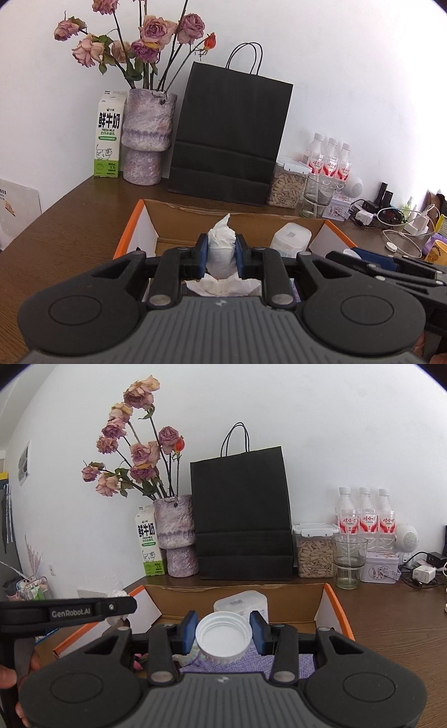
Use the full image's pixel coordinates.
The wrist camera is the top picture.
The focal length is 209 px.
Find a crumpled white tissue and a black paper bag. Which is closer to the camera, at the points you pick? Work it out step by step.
Crumpled white tissue: pixel (222, 249), depth ≈ 12.2 cm
Black paper bag: pixel (232, 140), depth ≈ 48.7 cm
Comparison: 12.2 < 48.7
Closer to the camera: crumpled white tissue
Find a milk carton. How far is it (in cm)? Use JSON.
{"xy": [108, 134], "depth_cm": 46.8}
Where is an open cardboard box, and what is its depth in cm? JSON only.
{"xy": [179, 214], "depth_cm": 30.4}
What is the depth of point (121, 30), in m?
0.44
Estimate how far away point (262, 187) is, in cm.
52.7
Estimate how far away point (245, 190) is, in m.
0.53
